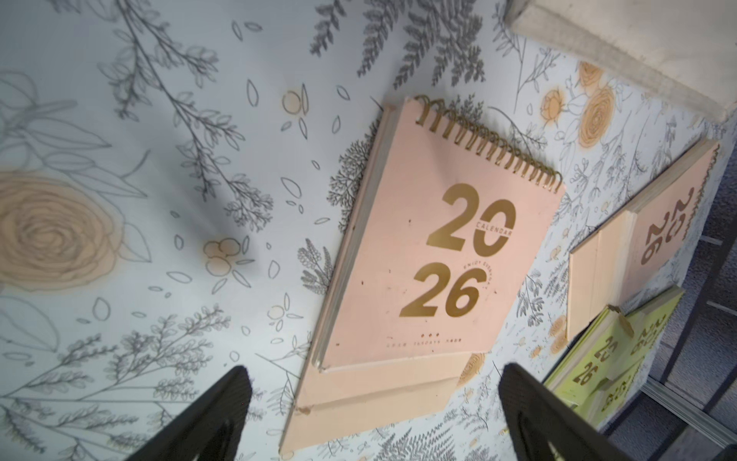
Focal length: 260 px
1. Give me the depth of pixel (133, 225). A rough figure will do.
Looks like 9 centimeters.
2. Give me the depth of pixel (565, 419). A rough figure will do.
Looks like 7 centimeters.
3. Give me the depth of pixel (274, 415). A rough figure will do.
Looks like 16 centimeters.
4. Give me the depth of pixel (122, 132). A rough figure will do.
Looks like 8 centimeters.
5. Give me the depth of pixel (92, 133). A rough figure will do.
Looks like 8 centimeters.
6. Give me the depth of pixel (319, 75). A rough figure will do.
Looks like 10 centimeters.
